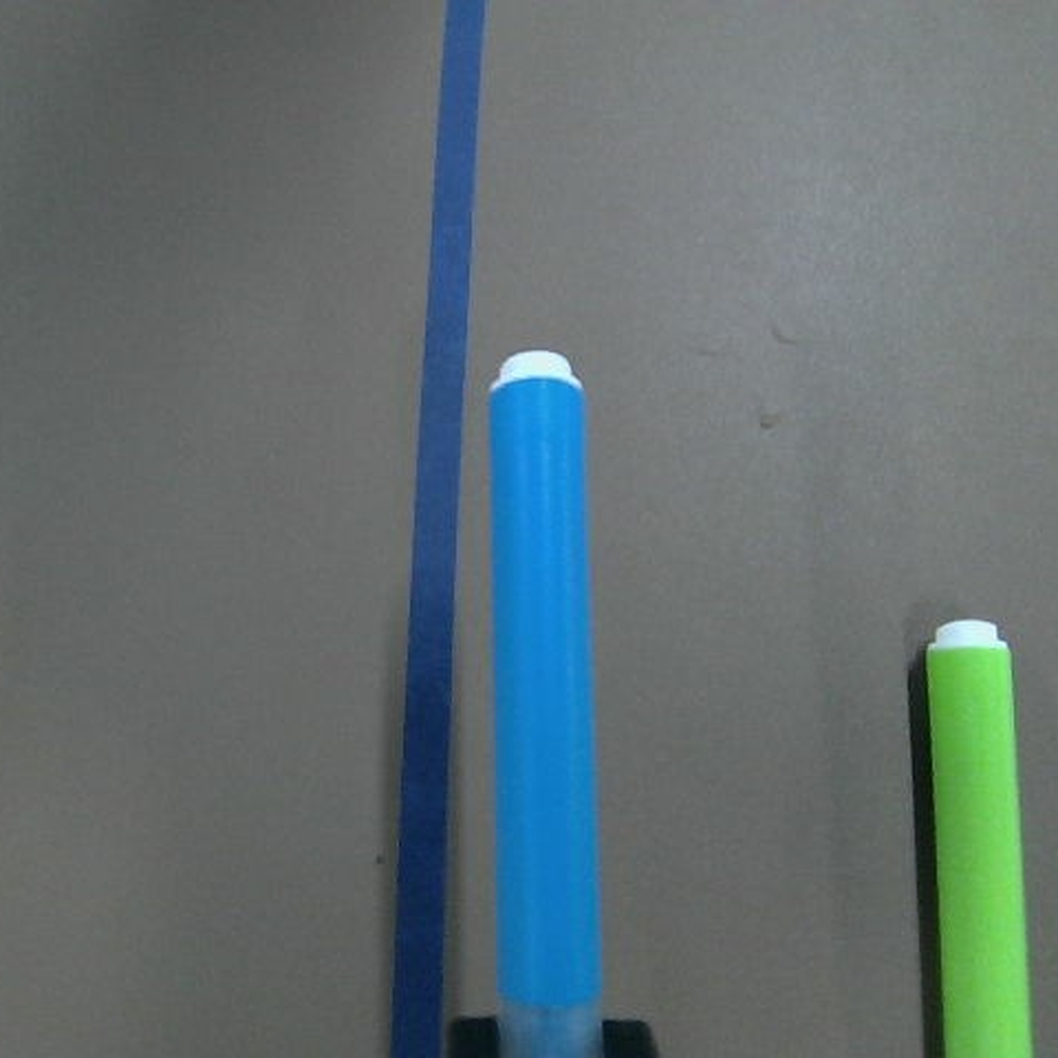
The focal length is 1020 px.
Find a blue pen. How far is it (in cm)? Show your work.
Position in the image: (545, 787)
Edge pixels: (496, 706), (591, 704)
Span in pixels = √((591 − 496)² + (706 − 704)²) = 95 px
Real span ≈ 1.4 cm
Depth = focal length × real span / span in pixels = 1020 × 1.4 / 95 = 15.0 cm
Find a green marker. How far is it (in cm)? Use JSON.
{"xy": [968, 660], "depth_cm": 20.3}
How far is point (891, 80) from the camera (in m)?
0.252
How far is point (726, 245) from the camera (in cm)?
24.4
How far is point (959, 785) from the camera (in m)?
0.199
